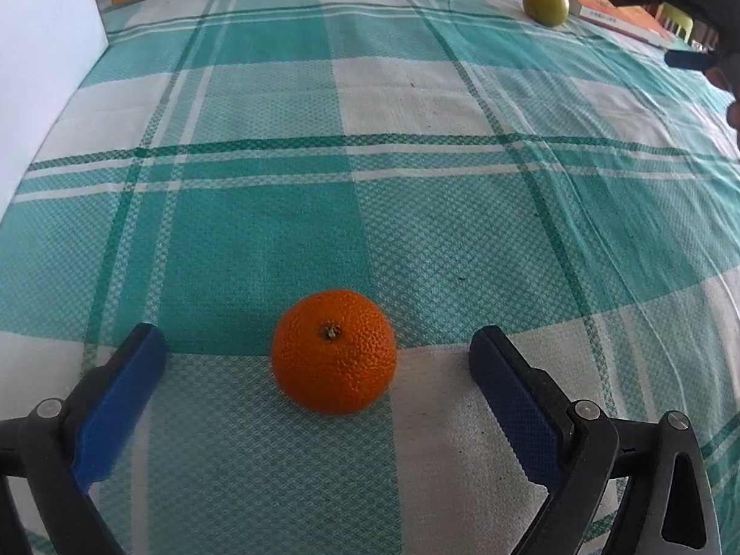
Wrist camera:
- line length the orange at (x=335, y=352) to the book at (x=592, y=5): 49 cm
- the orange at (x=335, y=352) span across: 3 cm
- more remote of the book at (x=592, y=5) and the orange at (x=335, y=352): the book
